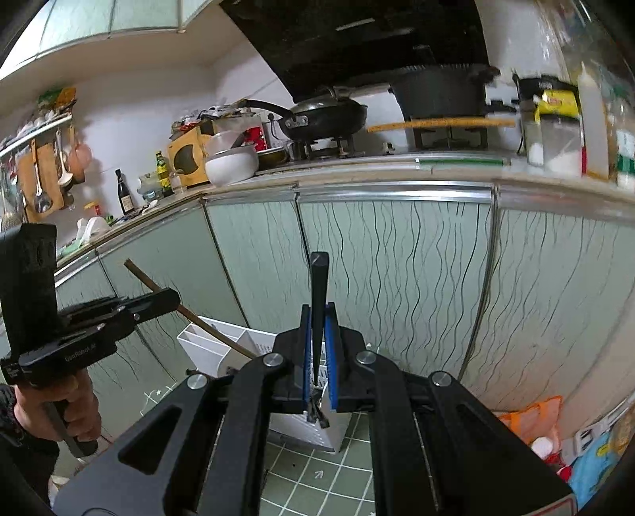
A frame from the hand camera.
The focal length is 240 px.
Prompt: Tell me: the surface at (440, 137) or the surface at (447, 196), which is nearer the camera?
Response: The surface at (447, 196).

Prompt: The surface at (148, 258) is it farther from camera than the surface at (428, 344)? Write 1 for yes and 0 for no.
Response: 1

Prompt: Locate the white holder with one point. Don't guess: give "not visible" if it isn't shown.
Response: (199, 341)

